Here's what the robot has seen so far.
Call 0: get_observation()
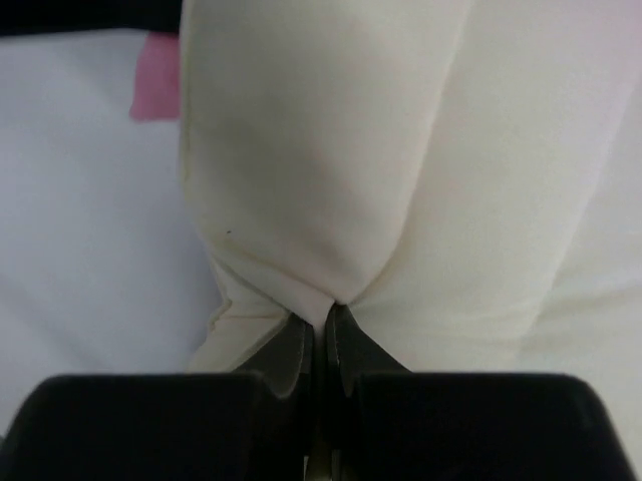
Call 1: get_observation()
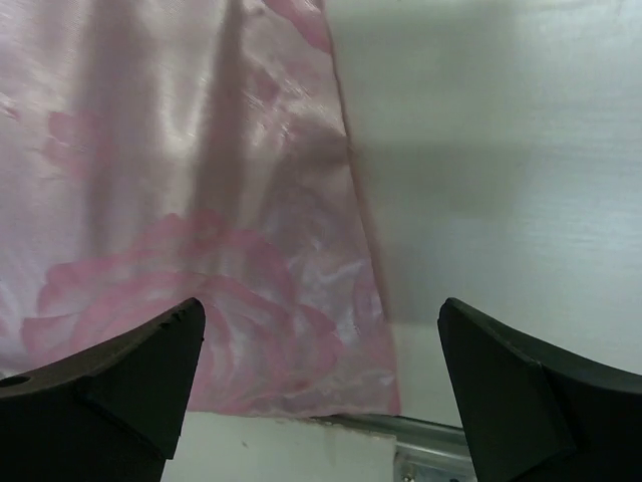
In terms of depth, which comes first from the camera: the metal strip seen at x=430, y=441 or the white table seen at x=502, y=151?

the white table

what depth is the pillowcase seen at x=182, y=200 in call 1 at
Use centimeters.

16.1 cm

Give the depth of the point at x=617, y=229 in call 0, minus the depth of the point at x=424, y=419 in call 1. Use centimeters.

-6.6 cm

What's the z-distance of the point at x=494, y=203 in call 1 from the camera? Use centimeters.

17.8 cm

